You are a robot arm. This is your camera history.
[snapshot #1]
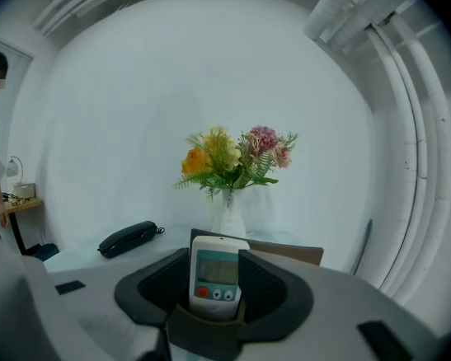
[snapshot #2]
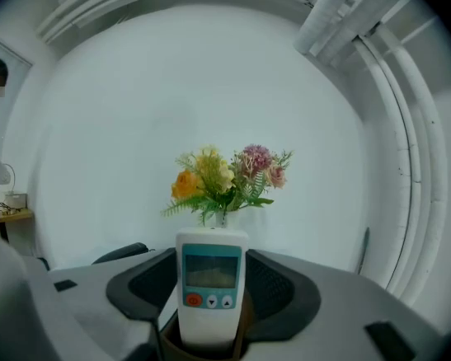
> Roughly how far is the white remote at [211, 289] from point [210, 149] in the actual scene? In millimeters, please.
216mm
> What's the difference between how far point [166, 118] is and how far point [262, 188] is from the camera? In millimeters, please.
227mm
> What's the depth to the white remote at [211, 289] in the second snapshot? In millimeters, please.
71mm
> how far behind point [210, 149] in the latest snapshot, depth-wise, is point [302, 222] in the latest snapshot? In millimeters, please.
267mm
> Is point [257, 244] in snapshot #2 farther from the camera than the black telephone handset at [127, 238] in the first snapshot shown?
yep
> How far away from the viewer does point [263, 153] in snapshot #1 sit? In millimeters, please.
245mm
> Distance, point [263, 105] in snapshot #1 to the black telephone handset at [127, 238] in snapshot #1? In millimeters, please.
677mm
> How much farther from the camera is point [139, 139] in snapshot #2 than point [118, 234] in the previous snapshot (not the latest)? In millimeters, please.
190mm
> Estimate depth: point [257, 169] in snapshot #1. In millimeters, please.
247mm
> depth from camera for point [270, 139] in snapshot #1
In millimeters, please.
243mm
